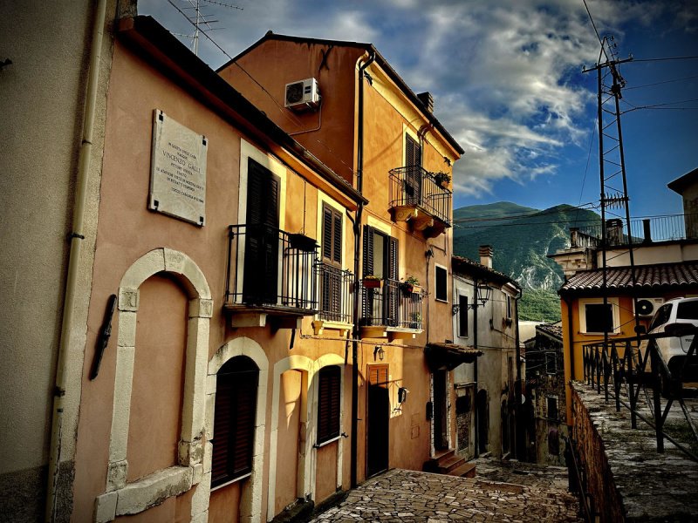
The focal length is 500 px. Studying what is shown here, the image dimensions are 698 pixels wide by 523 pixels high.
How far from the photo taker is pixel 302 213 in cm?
1040

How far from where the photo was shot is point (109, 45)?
5.91 m

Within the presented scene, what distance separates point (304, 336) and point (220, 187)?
12.5ft

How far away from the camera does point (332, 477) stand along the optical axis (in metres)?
11.3

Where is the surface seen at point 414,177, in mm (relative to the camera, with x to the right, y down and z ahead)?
(2151, -2786, 16500)

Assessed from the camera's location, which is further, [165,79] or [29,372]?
[165,79]

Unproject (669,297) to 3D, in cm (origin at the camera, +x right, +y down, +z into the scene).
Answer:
(1230, 139, 1912)

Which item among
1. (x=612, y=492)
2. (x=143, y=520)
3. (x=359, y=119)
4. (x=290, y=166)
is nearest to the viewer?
(x=612, y=492)

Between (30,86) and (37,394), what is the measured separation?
311cm

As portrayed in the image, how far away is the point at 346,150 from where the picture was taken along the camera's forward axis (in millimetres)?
13469

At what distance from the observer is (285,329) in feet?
31.7

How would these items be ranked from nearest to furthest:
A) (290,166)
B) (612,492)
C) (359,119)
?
(612,492)
(290,166)
(359,119)

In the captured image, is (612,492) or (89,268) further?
(89,268)

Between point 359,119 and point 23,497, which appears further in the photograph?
point 359,119

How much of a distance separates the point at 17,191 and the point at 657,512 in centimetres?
587

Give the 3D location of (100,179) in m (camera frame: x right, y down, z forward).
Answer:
(-2.83, -0.94, 5.68)

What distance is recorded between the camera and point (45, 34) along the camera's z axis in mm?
5277

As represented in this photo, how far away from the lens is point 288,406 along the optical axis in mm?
9672

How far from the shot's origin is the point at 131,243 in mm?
6078

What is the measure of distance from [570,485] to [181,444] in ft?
36.0

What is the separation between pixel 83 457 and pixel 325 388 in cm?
641

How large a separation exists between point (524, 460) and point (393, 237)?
2109 cm

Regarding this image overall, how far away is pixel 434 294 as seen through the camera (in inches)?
715
